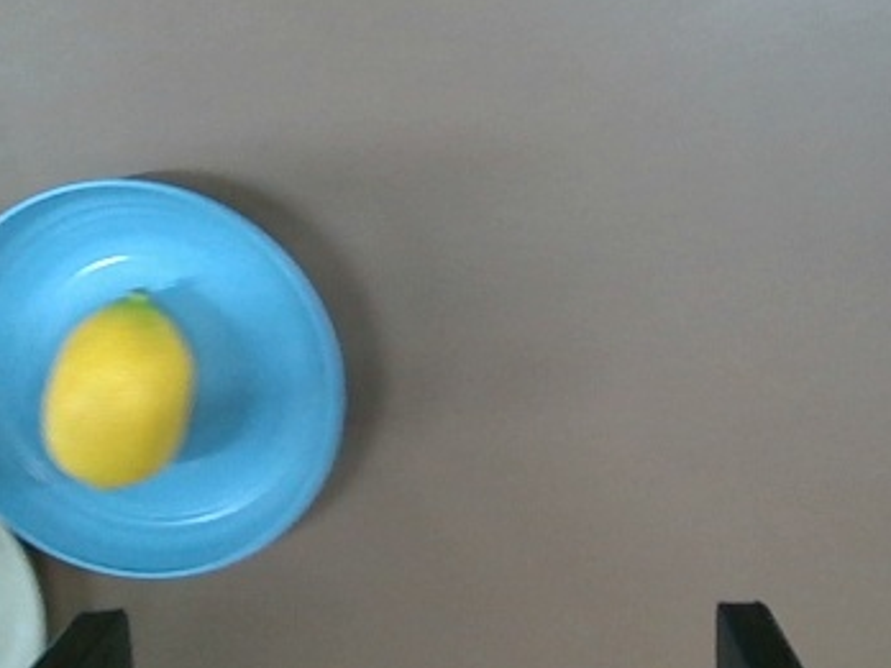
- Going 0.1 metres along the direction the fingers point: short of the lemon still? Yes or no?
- yes
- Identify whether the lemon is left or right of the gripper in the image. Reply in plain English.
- Left, that's it.
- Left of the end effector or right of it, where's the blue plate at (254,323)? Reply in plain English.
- For the blue plate, it's left.
